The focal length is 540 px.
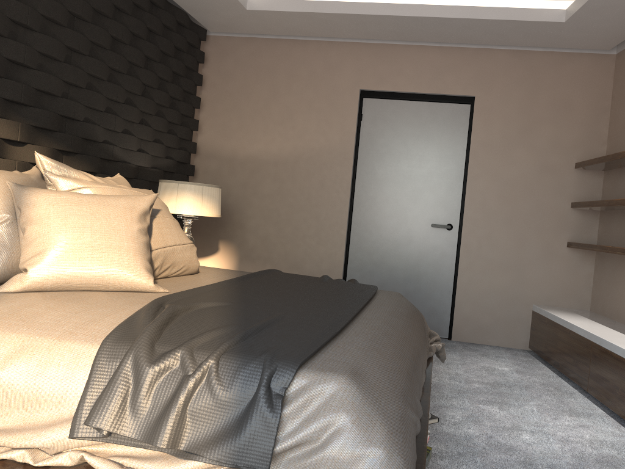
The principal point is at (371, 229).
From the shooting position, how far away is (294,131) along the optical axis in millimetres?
4791

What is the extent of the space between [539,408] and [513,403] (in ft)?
0.47

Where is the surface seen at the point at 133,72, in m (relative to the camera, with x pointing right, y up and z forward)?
(-1.68, 1.10, 3.78)

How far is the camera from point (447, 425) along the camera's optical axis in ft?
8.59

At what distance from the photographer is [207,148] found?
491cm

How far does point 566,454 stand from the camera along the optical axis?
95.1 inches

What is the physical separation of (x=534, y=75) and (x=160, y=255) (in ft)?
11.4

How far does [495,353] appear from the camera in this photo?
4254 mm

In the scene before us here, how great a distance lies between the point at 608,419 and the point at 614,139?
2.30 meters

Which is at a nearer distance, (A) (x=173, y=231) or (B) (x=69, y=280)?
(B) (x=69, y=280)

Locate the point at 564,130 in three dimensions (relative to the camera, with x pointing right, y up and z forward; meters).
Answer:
(1.60, 0.81, 4.45)

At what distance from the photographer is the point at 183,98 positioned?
4.50 meters

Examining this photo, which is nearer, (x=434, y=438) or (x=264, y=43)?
(x=434, y=438)

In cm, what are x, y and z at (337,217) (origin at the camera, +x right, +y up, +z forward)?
(-30, 10, 474)

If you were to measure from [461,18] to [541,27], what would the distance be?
1.96 feet

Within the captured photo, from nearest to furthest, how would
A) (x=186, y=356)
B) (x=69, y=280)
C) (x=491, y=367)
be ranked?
1. (x=186, y=356)
2. (x=69, y=280)
3. (x=491, y=367)

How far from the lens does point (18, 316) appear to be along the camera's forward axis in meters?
1.58

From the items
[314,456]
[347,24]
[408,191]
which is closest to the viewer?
[314,456]

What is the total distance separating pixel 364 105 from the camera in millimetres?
4750

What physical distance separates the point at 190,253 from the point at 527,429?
1.85 meters

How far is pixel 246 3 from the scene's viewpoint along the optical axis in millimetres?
4163

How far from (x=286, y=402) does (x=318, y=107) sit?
374 cm

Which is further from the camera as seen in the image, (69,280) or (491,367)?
(491,367)
